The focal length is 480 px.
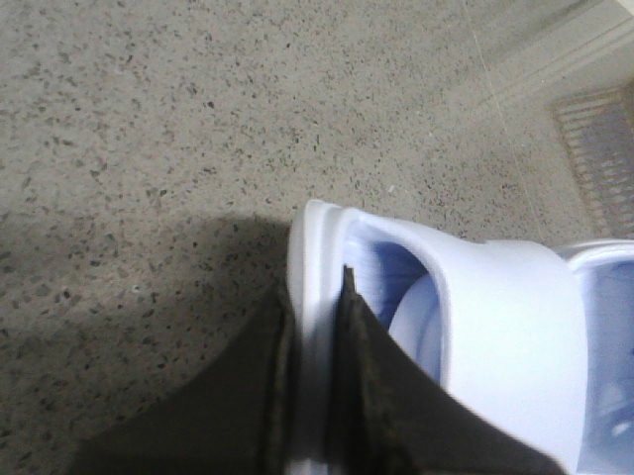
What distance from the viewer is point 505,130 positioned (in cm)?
37.9

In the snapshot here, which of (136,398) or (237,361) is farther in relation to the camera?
(136,398)

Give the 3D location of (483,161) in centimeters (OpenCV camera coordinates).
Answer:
(11.5, -3.7, 33.9)

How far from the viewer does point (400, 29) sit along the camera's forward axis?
0.326m

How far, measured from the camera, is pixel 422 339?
170mm

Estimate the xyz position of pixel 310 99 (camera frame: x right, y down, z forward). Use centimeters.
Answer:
(-0.4, -5.8, 24.3)

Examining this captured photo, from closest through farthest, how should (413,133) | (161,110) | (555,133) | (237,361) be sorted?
1. (237,361)
2. (161,110)
3. (413,133)
4. (555,133)

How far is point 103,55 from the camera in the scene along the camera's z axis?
177mm

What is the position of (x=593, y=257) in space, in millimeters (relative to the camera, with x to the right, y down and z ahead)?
(131, 20, 233)

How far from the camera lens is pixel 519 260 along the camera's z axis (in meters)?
0.189

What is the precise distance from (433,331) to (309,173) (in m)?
0.094

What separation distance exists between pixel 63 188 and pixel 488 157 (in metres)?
0.280

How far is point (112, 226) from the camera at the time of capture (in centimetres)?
15.9

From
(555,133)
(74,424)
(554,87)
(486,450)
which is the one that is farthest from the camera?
(554,87)

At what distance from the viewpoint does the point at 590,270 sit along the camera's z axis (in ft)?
0.791

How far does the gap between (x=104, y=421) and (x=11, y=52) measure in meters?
0.118

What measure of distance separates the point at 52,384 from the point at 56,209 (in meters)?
0.051

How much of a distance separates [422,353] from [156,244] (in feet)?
0.323

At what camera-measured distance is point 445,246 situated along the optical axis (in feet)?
0.543

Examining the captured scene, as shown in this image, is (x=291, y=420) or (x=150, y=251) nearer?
(x=291, y=420)

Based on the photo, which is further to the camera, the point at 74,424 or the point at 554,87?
the point at 554,87

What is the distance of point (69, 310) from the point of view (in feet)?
0.469

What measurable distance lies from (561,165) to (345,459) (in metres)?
0.404
